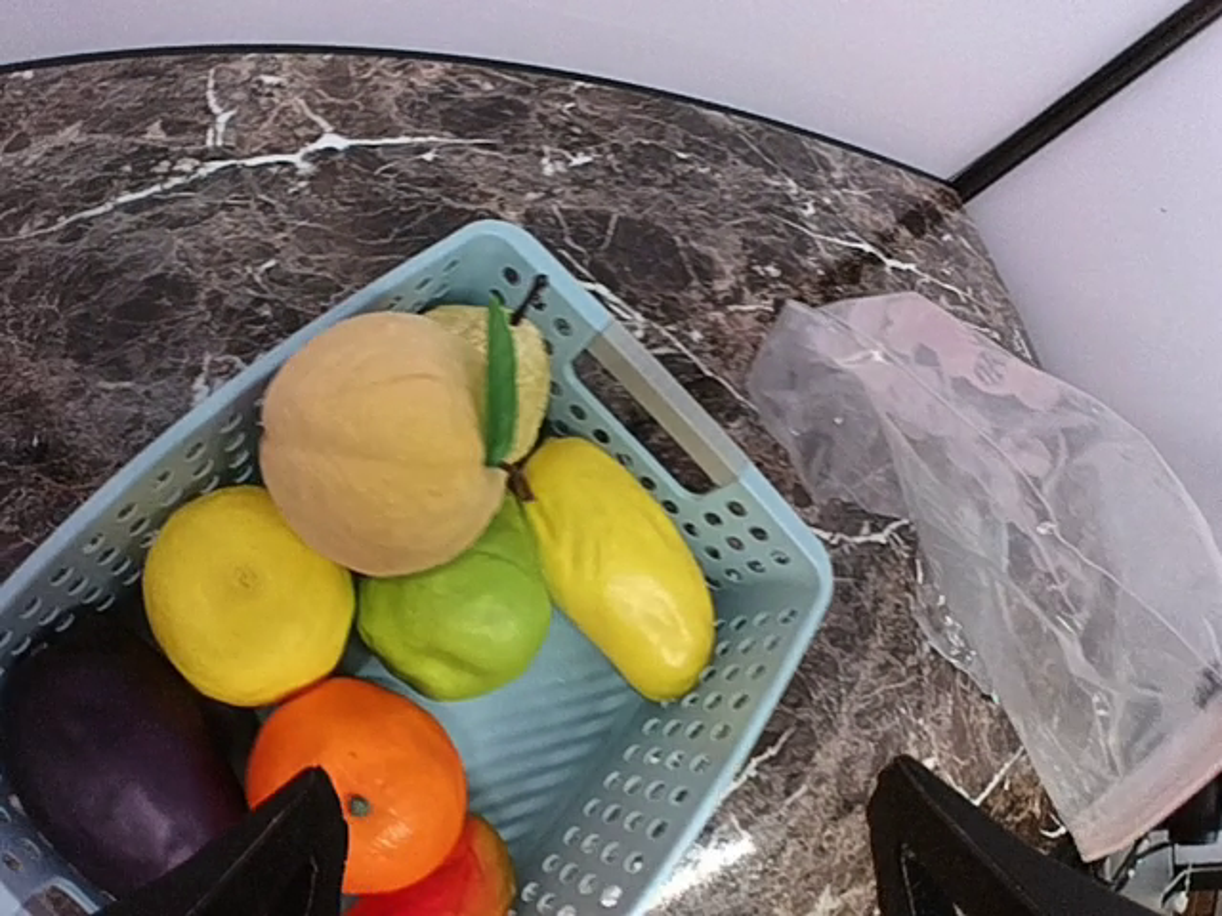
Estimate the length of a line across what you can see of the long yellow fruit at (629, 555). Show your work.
Real size ≈ 5.7 cm
Endpoints: (565, 614), (670, 518)
Apparent size = √((670 - 565)² + (614 - 518)²) = 142 px
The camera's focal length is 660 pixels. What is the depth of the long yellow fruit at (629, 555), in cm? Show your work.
Distance from the camera = focal length × real size / apparent size = 660 × 5.7 / 142 = 26.5 cm
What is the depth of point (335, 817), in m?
0.089
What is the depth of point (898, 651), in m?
0.384
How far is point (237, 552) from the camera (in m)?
0.176
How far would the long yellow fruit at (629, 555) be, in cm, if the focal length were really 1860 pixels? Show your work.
Distance from the camera = focal length × real size / apparent size = 1860 × 5.7 / 142 = 74.7 cm
